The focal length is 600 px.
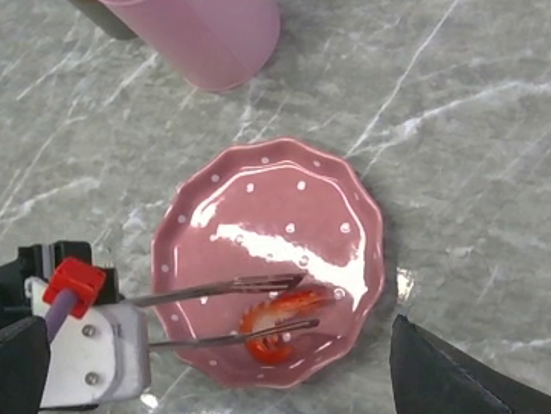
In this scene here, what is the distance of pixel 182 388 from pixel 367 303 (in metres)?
0.171

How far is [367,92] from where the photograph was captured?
491mm

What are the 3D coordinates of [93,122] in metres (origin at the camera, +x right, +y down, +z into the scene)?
(-0.181, -0.083, 0.596)

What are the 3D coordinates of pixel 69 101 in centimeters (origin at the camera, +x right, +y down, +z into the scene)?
(-21.3, -10.8, 61.8)

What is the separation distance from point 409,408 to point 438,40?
400 millimetres

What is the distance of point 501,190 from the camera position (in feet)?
1.407

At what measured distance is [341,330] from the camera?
430mm

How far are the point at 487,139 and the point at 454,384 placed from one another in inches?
14.50

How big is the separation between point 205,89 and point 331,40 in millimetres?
119

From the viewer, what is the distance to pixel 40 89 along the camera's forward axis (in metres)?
0.641

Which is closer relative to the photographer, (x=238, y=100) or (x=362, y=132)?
(x=362, y=132)

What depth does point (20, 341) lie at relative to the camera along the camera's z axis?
0.126 m

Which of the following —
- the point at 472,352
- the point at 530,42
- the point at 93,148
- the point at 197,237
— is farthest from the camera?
the point at 93,148

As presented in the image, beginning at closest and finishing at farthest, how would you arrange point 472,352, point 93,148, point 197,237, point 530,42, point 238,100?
point 472,352
point 530,42
point 197,237
point 238,100
point 93,148

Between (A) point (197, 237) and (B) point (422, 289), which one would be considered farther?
(A) point (197, 237)

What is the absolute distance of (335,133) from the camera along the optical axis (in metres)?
0.490

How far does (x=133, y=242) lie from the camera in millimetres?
537

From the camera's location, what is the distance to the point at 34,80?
64.8 centimetres

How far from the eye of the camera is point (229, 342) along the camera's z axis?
1.507ft

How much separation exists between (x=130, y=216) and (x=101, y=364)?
1.030 feet

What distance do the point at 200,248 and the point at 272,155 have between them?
9.7 cm

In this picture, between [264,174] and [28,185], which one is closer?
[264,174]

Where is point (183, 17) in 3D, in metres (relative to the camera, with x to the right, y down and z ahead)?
(-0.068, -0.138, 0.448)
